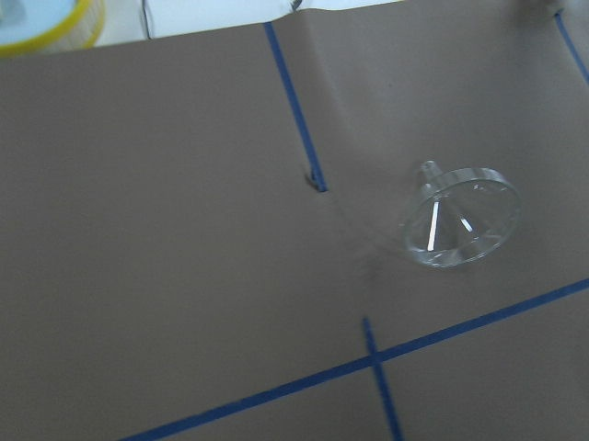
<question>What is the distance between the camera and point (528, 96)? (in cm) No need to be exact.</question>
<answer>50cm</answer>
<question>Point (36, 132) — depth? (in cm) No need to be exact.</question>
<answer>38cm</answer>
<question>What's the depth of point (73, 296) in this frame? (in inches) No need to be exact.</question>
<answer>14in</answer>
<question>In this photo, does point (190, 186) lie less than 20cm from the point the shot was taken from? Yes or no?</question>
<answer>No</answer>
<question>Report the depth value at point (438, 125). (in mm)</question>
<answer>471mm</answer>
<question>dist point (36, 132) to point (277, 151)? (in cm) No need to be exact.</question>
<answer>22cm</answer>
